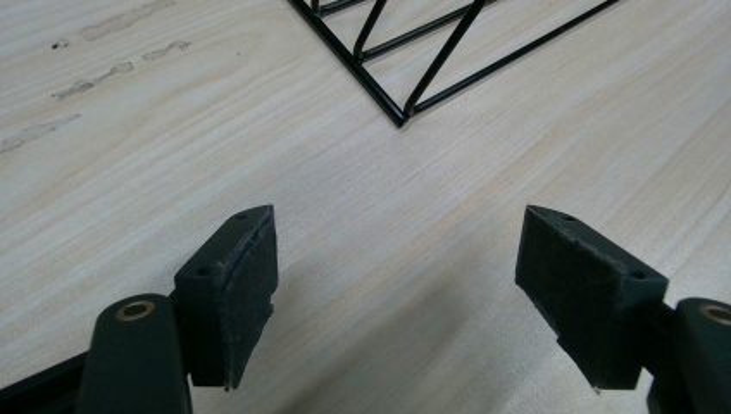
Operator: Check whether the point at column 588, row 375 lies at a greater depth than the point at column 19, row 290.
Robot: no
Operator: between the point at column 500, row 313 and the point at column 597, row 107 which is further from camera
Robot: The farther one is the point at column 597, row 107.
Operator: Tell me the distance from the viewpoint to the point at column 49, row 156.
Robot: Roughly 0.127 m.
